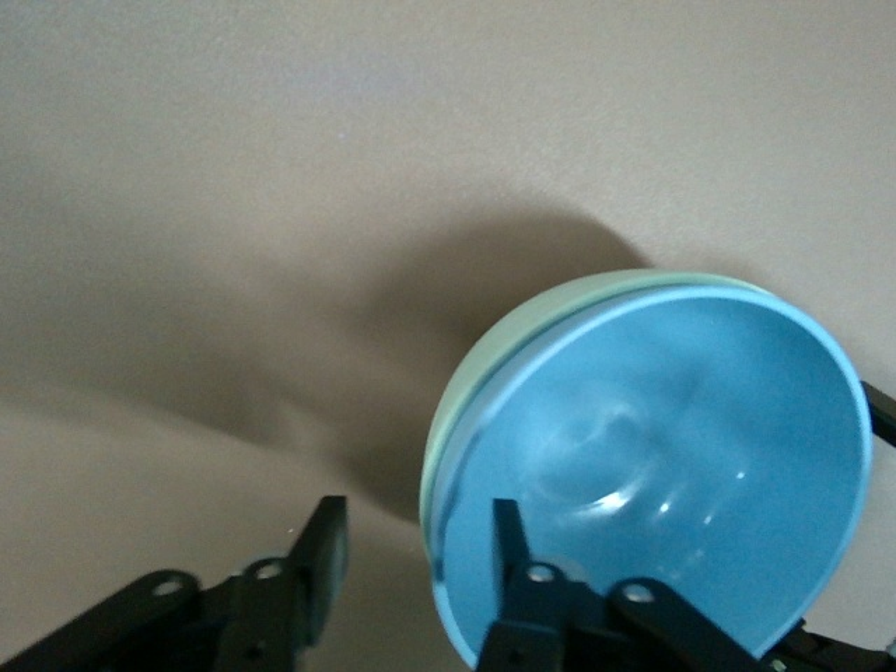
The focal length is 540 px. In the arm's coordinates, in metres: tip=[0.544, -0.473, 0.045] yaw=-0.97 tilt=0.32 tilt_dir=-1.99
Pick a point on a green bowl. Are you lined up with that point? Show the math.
Green bowl: pixel (469, 384)
Where the gripper would land: (404, 464)
Offset right in the picture ≈ 0.015 m
Offset up in the picture ≈ 0.055 m
Picture right, in the arm's axes = (cos(yaw), sin(yaw)) = (cos(-0.97), sin(-0.97)) = (0.565, -0.825)
Picture up, in the arm's axes = (-sin(yaw), cos(yaw)) = (0.825, 0.565)
Move = offset right × picture right + offset up × picture up = 0.015 × (0.565, -0.825) + 0.055 × (0.825, 0.565) = (0.054, 0.019) m
New position = tip + move = (0.544, -0.473) + (0.054, 0.019) = (0.598, -0.454) m
Length of the move = √(0.054² + 0.019²) = 0.057 m
Lined up (within 0.02 m)? 0.057 ≥ 0.02, so no
